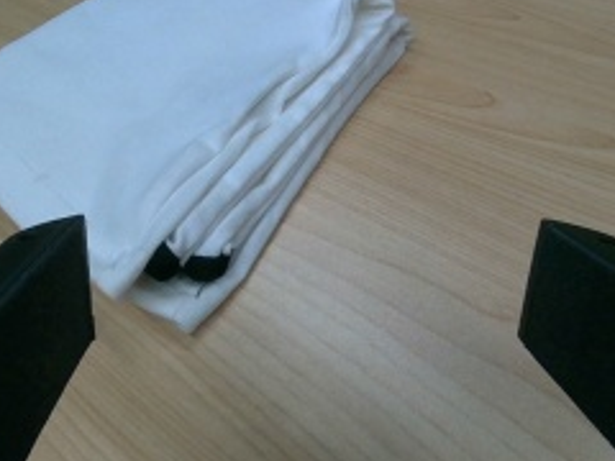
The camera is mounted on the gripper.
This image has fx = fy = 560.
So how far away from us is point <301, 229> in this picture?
0.212 m.
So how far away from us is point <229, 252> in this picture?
0.192 m.
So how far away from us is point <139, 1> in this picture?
0.272 m.
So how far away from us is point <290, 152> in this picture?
0.219 m.
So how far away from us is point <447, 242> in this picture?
0.205 m.
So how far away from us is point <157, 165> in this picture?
0.205 m.
